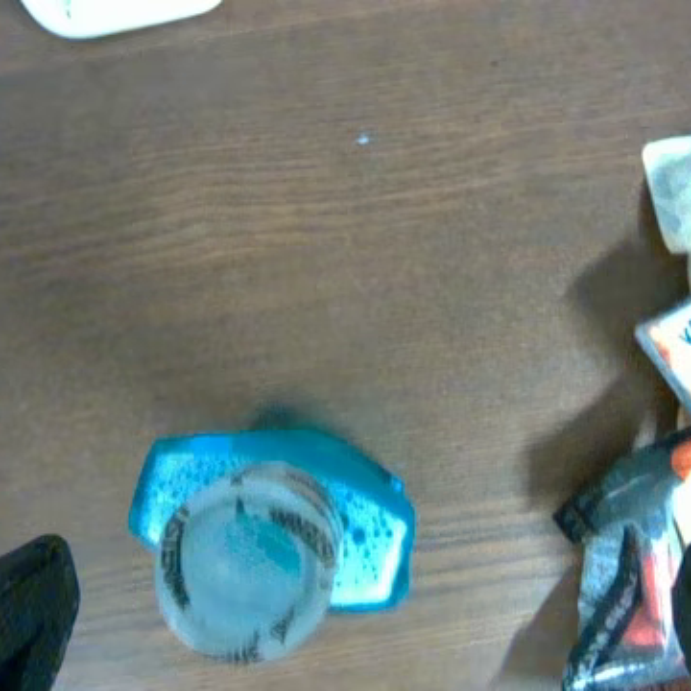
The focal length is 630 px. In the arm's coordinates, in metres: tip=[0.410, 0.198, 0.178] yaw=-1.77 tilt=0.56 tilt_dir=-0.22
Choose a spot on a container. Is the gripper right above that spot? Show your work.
Container: pixel (267, 542)
Where the gripper would land: (369, 522)
Gap right in the image ≈ -0.017 m
Gap up in the image ≈ 0.003 m
Image right, in the arm's axes = (cos(yaw), sin(yaw)) = (cos(-1.77), sin(-1.77)) = (-0.198, -0.980)
Image up, in the arm's axes = (-sin(yaw), cos(yaw)) = (0.980, -0.198)
Move = gap right × image right + gap up × image up = -0.017 × (-0.198, -0.980) + 0.003 × (0.980, -0.198) = (0.006, 0.016) m
Target = tip + move = (0.410, 0.198) + (0.006, 0.016) = (0.416, 0.214) m
Length of the move = √(0.006² + 0.016²) = 0.017 m
Lined up (within 0.02 m)? 0.017 < 0.02, so yes
